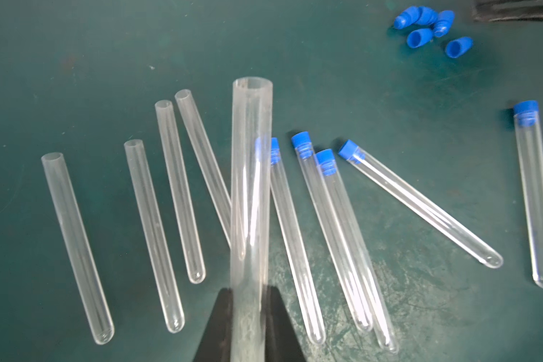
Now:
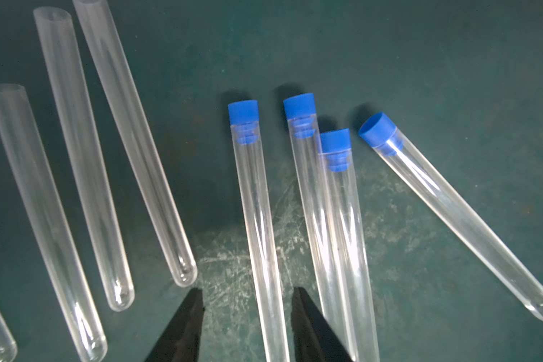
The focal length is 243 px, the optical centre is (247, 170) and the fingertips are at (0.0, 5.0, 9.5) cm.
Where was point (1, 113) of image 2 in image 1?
[130, 157]
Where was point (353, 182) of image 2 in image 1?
[341, 182]
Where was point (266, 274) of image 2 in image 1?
[296, 252]
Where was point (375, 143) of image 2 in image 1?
[347, 156]
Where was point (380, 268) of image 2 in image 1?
[372, 241]
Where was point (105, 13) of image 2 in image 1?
[191, 101]
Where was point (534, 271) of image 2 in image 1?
[475, 233]
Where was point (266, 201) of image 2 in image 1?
[290, 200]
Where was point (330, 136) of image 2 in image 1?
[321, 153]
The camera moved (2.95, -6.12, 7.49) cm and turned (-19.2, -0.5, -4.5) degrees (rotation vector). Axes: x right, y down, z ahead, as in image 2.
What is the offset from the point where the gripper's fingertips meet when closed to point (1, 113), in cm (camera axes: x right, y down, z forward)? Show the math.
Same point in image 1: (130, 157)
Lens distortion: small
Without the rotation = (130, 157) rotated by (19.2, 0.5, 4.5) degrees = (128, 61)
Shift in x = 128 − 1 = 127 px
Pixels from centre = 128 − 247 = -119 px
Depth = (focal length × move right − pixels from centre × move ahead) ÷ shift = (243 × 2.95 − (-119) × 7.49) ÷ 127 = (716.85 − (-891.31)) ÷ 127 = 1608.16 ÷ 127 = 12.7 cm
Right of the camera ≈ -12.9 cm
Down from the camera ≈ -2.8 cm
Offset = (right, down, depth) − fingertips = (-12.9, -2.8, 12.7) − (0.0, 5.0, 9.5) = (-12.9, -7.8, 3.2) cm
Is that point where the fingertips would close? no
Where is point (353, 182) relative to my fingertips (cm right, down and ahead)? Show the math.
Same point in image 1: (341, 182)
Lens distortion: small
Without the rotation = (341, 182) rotated by (19.2, 0.5, 4.5) degrees = (349, 107)
Shift in y = 107 − 182 = -75 px
Pixels from centre = 107 − 170 = -63 px
Depth = (focal length × move down − pixels from centre × move ahead) ÷ shift = (243 × (-6.12) − (-63) × 7.49) ÷ (-75) = (-1487.16 − (-471.87)) ÷ (-75) = -1015.29 ÷ (-75) = 13.5 cm
Right of the camera = (x − centre x) × depth ÷ focal length = (353 − 247) × 13.5 ÷ 243 = 5.9 cm
Down from the camera = (y − centre y) × depth ÷ focal length = (182 − 170) × 13.5 ÷ 243 = 0.7 cm
Offset = (right, down, depth) − fingertips = (5.9, 0.7, 13.5) − (0.0, 5.0, 9.5) = (5.9, -4.3, 4.0) cm
Is that point where the fingertips would close? no
